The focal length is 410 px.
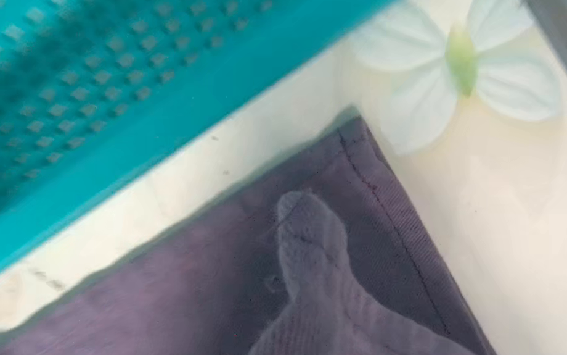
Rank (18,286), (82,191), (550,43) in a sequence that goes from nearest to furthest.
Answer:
(82,191), (550,43), (18,286)

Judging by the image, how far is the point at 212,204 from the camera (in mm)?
216

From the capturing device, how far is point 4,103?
0.742 ft

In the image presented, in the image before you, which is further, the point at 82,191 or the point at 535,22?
the point at 535,22

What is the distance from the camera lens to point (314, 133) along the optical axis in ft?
0.686

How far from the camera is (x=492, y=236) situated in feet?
0.656

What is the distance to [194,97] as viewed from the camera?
108 millimetres

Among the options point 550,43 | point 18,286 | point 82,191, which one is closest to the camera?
point 82,191

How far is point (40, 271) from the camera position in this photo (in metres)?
0.229

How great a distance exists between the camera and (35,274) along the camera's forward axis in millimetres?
230

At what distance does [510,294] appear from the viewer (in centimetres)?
19.9

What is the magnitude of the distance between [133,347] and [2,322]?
77 millimetres

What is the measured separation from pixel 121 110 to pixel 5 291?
0.382 feet

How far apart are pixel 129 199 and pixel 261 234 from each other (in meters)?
0.073

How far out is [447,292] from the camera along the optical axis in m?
0.201

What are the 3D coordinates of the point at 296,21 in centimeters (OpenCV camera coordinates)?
(0.3, -3.5, 10.4)

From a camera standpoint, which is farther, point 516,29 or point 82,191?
point 516,29

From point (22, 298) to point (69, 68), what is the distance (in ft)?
0.393

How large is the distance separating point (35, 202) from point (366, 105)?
14.7 centimetres

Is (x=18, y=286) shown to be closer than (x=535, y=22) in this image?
No

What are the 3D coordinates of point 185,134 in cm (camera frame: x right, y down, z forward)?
(-2.5, -1.0, 10.8)

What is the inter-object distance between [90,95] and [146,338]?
0.403ft

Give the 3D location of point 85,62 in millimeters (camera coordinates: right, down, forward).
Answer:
(-102, -54, 220)
